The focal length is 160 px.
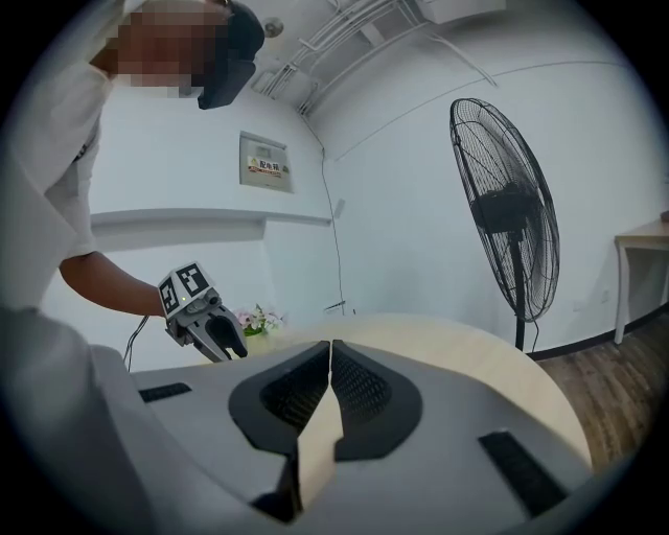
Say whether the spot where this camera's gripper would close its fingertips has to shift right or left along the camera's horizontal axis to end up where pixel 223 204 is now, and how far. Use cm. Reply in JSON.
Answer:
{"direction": "left", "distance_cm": 67.9}

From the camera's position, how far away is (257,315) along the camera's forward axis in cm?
46.4

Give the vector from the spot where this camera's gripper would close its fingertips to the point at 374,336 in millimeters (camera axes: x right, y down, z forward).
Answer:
(127, 171, 353)

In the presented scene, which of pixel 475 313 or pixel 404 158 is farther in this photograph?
pixel 404 158

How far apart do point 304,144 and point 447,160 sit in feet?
4.69

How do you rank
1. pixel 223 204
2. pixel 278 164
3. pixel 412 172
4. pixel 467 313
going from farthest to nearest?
1. pixel 278 164
2. pixel 412 172
3. pixel 467 313
4. pixel 223 204

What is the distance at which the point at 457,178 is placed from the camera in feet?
2.94

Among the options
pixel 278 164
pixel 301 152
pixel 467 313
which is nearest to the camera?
pixel 467 313

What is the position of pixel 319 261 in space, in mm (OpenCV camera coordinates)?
(-145, -27, 1395)

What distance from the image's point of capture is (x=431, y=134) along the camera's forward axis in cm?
93.5

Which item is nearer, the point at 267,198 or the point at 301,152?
the point at 267,198

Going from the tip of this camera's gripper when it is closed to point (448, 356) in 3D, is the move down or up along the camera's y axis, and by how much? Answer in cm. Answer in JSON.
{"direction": "down", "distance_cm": 13.5}

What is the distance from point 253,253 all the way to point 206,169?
2.134 ft

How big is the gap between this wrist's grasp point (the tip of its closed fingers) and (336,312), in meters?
1.36

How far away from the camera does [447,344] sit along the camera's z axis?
0.30 metres

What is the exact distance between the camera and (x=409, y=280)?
48.55 inches

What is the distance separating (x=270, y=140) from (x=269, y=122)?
275 mm

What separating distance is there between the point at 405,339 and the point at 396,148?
1458mm

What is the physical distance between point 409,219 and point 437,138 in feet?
2.33

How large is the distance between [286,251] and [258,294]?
1.247ft

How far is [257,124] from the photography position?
42.93 inches

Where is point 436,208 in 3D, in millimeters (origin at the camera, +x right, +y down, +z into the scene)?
(749, -420, 1033)

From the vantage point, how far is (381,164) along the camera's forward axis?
125.8 cm

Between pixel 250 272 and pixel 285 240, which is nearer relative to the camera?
pixel 250 272

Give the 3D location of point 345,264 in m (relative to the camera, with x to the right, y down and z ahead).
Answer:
(0.100, 0.001, 1.625)

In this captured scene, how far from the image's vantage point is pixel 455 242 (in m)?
0.98

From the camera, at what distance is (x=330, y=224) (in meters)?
1.61
